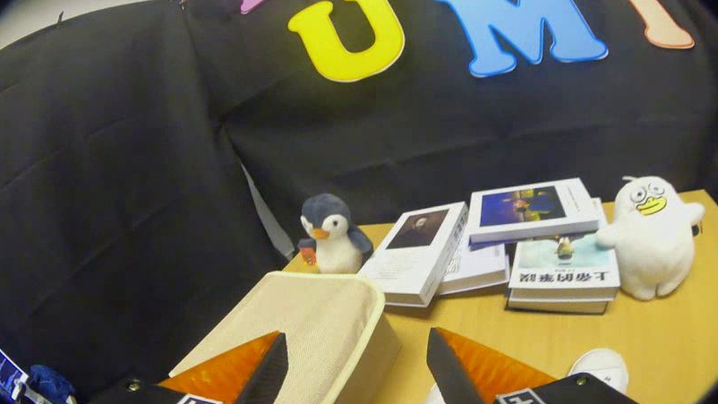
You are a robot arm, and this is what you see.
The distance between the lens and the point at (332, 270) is 25 inches.
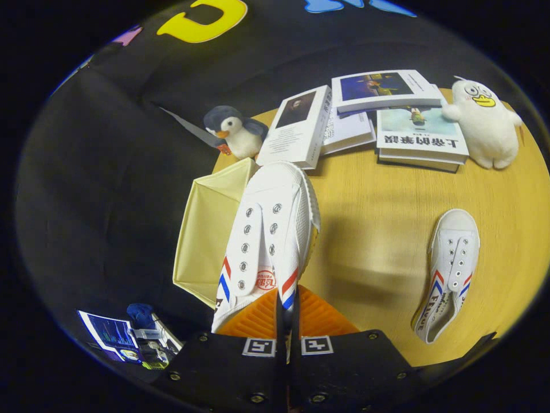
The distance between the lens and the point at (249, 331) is 3 inches.
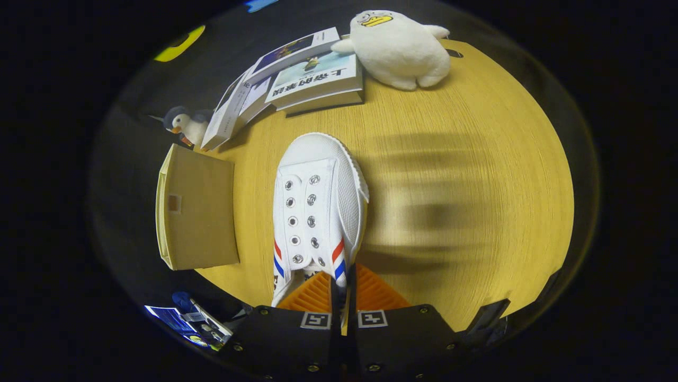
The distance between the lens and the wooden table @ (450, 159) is 8 inches.
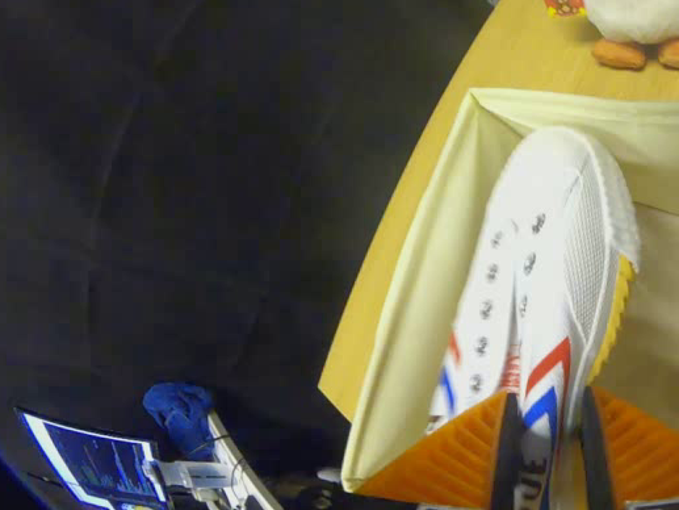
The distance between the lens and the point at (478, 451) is 4 inches.
